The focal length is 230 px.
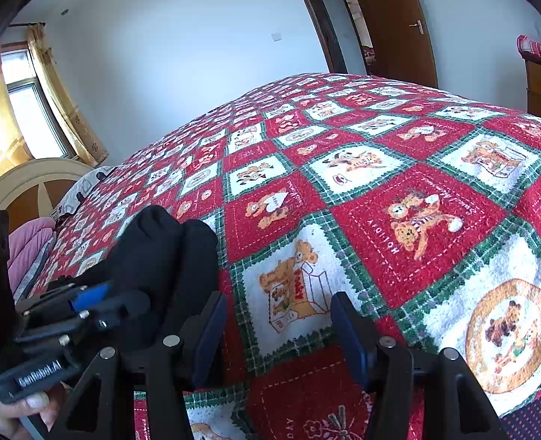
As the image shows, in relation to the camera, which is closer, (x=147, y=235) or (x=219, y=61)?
(x=147, y=235)

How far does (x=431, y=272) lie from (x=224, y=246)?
0.171 metres

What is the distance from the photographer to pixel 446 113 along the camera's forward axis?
8.11 inches

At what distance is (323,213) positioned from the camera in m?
0.173

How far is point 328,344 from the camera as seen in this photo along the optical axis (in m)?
0.103

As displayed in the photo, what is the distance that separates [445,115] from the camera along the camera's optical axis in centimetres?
20.3

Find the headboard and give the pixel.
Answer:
[25,188]

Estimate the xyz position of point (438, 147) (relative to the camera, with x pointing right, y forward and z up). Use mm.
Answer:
(155, 163, 70)

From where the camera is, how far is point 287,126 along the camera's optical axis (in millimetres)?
460

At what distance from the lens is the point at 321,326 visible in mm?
112

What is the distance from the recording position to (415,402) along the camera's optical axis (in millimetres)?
57

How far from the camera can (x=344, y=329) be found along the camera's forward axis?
85 millimetres

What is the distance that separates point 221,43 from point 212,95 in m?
0.589

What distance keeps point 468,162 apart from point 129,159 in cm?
166.5

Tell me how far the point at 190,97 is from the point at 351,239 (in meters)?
2.428

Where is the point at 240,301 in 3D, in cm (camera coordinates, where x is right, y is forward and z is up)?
(-2.2, 15.7, -5.8)

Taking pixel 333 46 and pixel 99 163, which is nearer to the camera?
pixel 99 163

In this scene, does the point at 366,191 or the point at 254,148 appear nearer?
the point at 366,191
